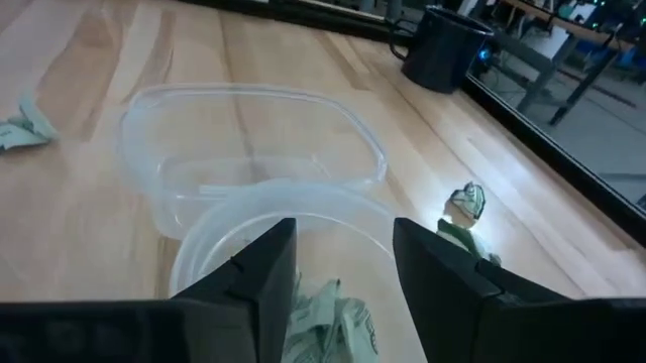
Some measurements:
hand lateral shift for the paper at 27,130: 181 mm to the left.
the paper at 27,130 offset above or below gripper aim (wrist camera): 16 mm up.
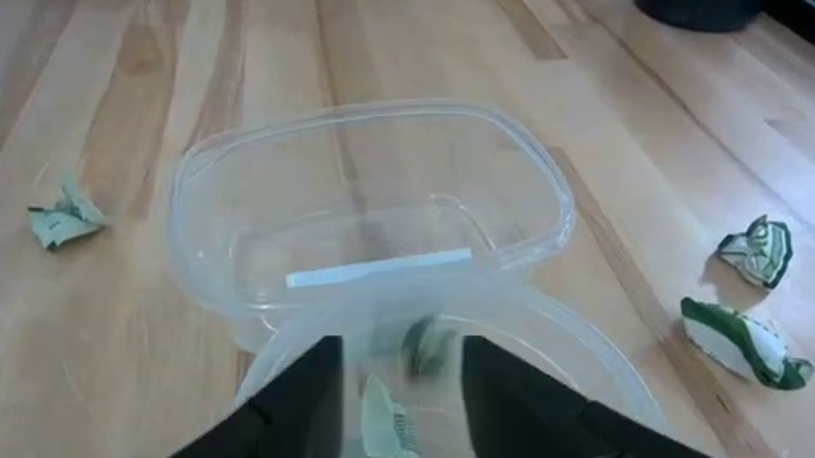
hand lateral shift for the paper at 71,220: 144 mm to the left.
